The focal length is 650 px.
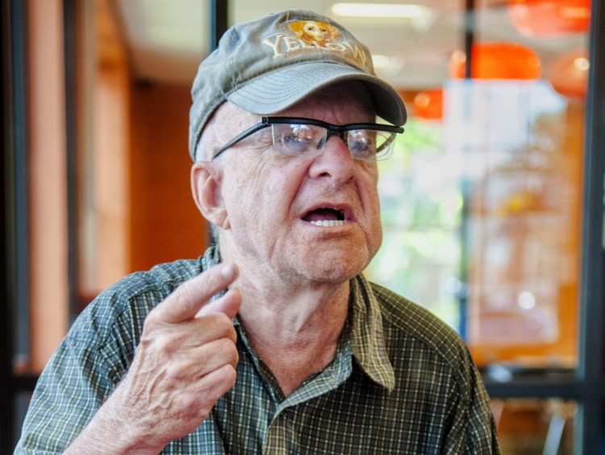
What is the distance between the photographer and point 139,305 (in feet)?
3.84

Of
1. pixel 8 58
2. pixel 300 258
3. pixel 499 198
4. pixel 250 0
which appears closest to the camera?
pixel 300 258

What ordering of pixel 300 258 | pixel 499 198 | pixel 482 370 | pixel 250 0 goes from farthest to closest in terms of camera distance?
pixel 499 198 → pixel 250 0 → pixel 482 370 → pixel 300 258

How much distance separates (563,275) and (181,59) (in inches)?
179

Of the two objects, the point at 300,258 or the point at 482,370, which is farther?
the point at 482,370

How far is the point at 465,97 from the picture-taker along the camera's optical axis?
21.4 feet

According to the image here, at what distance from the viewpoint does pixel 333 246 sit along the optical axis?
1.06 m

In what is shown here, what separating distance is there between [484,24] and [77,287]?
434 centimetres

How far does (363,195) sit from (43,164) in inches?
76.0

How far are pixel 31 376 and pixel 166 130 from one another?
6.55 m

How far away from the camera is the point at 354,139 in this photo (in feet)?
3.64

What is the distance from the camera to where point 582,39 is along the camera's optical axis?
6266 mm

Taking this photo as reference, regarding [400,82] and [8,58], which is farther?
[400,82]

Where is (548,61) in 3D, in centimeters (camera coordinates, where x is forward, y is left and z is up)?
(639, -242, 163)

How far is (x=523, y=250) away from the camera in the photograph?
6.40 m

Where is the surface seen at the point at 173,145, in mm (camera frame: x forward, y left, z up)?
(8703, 1725, 1103)

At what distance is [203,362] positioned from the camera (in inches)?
35.0

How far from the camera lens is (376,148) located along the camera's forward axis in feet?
3.82

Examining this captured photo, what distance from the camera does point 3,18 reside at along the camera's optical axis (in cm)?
231

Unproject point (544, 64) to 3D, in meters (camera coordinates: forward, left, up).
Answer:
(6.39, -2.38, 1.61)

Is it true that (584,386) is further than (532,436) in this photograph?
No

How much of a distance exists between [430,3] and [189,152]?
4574mm

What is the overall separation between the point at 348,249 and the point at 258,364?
10.5 inches
